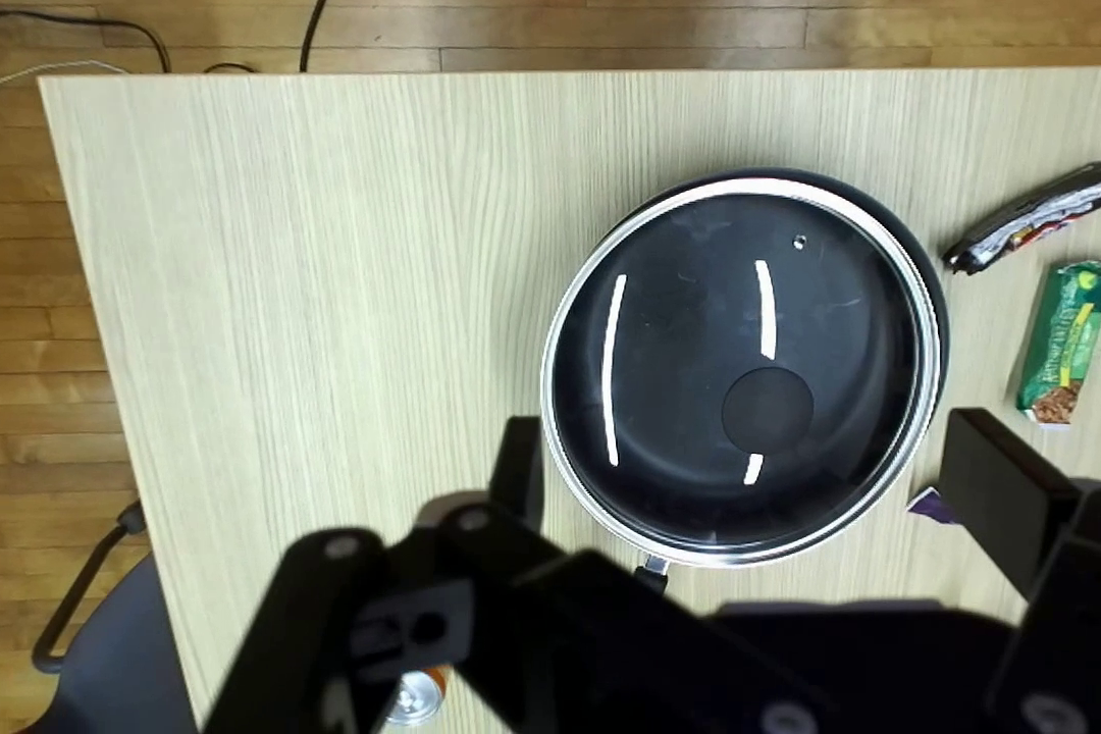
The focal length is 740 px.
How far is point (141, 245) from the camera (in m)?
0.523
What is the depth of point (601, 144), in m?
0.517
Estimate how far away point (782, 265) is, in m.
0.550
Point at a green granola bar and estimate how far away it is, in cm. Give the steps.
Pixel: (1079, 283)
Endpoints: (1036, 422), (1087, 261)
Size in pixels = √((1087 - 1036)² + (422 - 261)²) = 169 px
True size ≈ 12.7 cm
Depth = focal length × true size / size in pixels = 740 × 12.7 / 169 = 55.6 cm
